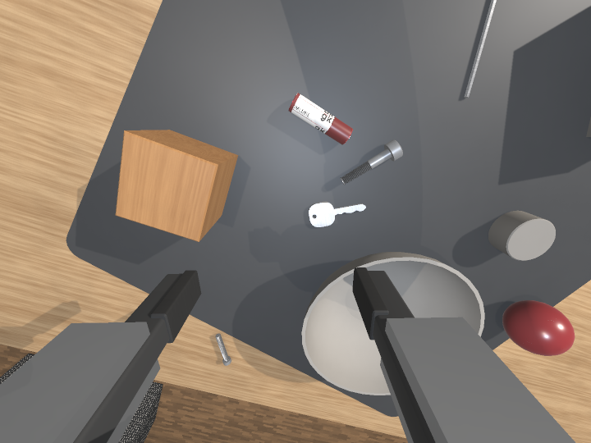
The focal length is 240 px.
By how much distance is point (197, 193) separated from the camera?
0.155m

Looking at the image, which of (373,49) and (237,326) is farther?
(237,326)

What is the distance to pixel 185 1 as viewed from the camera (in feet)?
0.542

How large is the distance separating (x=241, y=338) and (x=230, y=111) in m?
0.239

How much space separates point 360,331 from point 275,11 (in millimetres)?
297

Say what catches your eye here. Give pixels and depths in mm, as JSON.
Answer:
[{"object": "bowl", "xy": [344, 327], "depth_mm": 260}, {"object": "key", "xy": [329, 212], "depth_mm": 217}, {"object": "battery", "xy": [320, 119], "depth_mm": 179}, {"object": "bolt", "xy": [388, 152], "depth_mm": 190}, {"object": "cylinder", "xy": [521, 235], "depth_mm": 203}, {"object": "cube", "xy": [173, 182], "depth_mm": 153}]

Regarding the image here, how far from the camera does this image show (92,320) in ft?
0.882

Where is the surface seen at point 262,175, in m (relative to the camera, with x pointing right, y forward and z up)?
(-0.029, 0.208, 0.040)

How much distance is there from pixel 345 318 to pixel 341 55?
9.57 inches

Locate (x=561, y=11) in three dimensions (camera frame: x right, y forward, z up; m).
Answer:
(0.184, 0.166, 0.145)

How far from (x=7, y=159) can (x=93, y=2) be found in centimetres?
15.0

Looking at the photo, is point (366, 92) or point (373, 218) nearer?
point (366, 92)

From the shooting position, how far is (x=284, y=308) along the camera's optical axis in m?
0.261

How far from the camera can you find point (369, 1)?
16.5 centimetres

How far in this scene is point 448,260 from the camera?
0.238 metres

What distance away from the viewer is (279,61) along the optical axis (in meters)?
0.178

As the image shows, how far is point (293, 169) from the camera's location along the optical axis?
20.6cm

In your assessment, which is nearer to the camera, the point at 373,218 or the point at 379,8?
the point at 379,8
